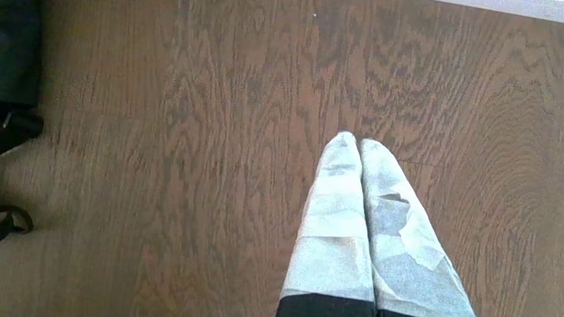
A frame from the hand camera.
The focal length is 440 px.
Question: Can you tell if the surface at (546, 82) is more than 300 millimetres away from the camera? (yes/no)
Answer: yes

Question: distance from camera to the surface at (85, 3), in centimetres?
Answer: 60.9 centimetres

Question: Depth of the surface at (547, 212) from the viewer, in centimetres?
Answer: 57.3 centimetres

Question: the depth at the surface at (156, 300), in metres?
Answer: 0.593 metres

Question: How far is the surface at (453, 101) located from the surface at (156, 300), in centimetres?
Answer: 48.2 centimetres

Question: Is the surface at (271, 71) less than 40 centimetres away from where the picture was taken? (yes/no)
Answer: no

